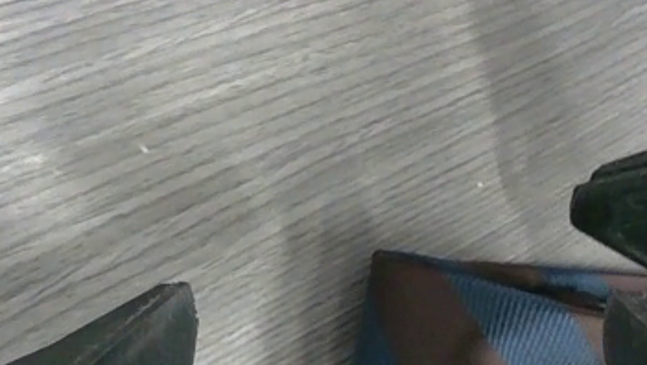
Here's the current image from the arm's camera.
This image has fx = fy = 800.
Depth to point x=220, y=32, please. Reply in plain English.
Maybe 18 cm.

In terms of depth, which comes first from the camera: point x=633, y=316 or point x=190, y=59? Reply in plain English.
Point x=633, y=316, I think.

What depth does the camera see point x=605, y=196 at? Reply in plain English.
Depth: 20 cm.

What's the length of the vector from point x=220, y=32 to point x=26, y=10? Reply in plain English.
Straight line: 4 cm.

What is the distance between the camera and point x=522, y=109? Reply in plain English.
It's 23 cm away.

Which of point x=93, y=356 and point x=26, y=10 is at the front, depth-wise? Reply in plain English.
Pretty sure it's point x=93, y=356.

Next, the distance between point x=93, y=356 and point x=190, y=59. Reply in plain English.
Best guess: 9 cm.

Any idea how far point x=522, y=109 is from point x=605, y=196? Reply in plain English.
The distance is about 4 cm.

